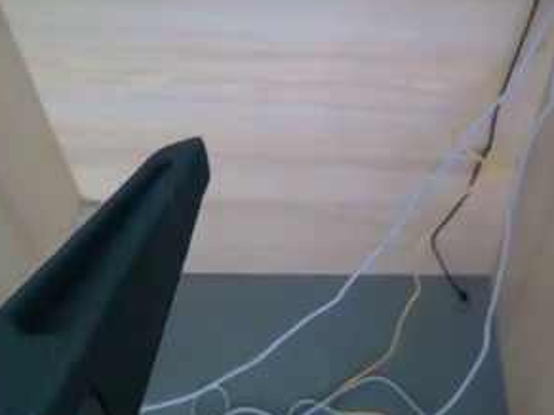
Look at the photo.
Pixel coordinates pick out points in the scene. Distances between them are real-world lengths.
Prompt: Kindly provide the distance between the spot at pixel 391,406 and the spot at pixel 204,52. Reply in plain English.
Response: It's about 658 mm.

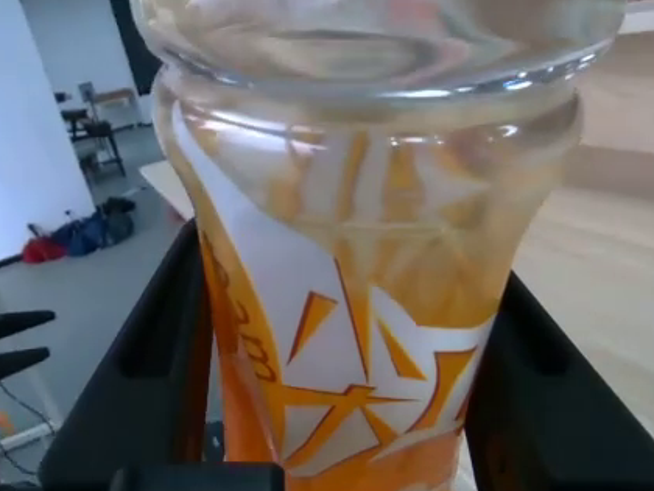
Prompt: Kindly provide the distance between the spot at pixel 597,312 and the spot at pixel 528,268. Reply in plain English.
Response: It's about 86 mm.

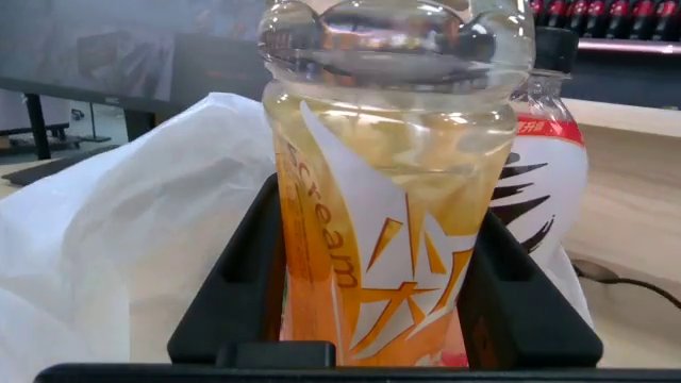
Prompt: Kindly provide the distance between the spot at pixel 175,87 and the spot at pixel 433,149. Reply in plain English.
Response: It's about 467 mm.

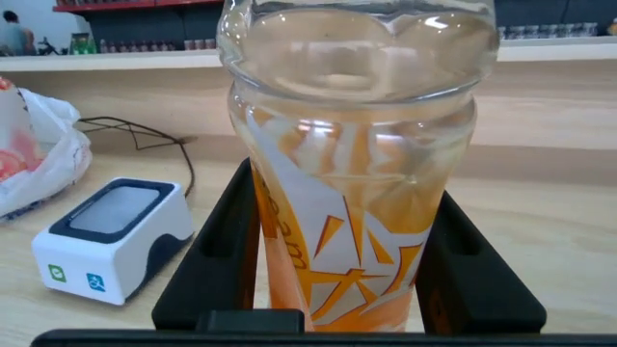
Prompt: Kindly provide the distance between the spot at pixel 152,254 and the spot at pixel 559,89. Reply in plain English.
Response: It's about 604 mm.

